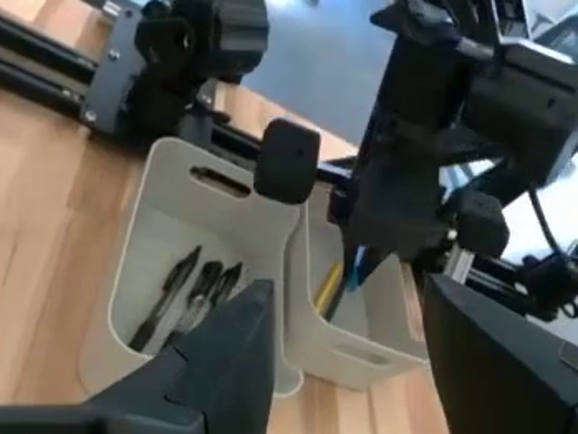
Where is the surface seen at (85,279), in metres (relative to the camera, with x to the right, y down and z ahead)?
(-0.153, 0.047, 0.407)

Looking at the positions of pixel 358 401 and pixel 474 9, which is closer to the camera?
pixel 474 9

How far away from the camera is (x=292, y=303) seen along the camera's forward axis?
1.397ft

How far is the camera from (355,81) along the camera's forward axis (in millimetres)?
2998

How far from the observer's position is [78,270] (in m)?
0.409

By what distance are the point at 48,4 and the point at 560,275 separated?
0.733m

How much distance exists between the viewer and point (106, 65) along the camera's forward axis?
1.751ft

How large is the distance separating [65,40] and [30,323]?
0.321 m

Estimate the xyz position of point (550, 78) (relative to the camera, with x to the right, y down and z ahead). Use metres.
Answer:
(0.150, -0.079, 0.301)

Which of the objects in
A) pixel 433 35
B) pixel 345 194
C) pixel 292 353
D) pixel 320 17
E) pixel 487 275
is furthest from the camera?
pixel 320 17

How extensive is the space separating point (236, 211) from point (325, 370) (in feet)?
0.518

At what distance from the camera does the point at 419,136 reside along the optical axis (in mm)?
354

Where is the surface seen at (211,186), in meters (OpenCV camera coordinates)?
(-0.068, -0.027, 0.476)

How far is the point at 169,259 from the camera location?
1.508ft

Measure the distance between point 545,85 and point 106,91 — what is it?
38.4cm

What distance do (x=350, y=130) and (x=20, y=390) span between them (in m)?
2.382

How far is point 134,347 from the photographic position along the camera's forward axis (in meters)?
0.393

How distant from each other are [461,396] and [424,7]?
0.292 metres

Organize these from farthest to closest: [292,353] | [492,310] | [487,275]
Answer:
[487,275]
[292,353]
[492,310]

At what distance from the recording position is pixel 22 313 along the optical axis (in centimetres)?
36.5

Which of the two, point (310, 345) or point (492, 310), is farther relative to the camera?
point (310, 345)

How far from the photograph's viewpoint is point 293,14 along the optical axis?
3079mm

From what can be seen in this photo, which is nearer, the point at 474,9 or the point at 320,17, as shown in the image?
the point at 474,9
